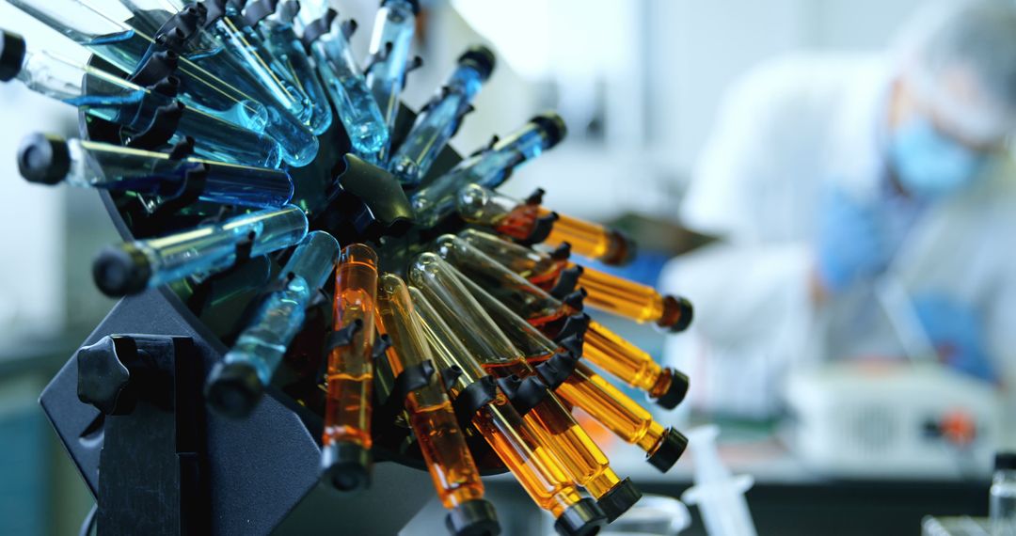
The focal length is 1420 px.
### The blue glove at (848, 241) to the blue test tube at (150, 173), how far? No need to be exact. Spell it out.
one thousand one hundred eighty millimetres

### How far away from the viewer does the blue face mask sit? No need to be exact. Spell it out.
one thousand five hundred fifty-nine millimetres

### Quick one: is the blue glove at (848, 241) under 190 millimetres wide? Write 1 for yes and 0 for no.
1

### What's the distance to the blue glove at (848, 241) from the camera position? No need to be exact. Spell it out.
one thousand six hundred forty-five millimetres

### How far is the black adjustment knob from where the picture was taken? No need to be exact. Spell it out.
six hundred twenty-five millimetres

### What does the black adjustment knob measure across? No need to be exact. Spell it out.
thirty-four millimetres

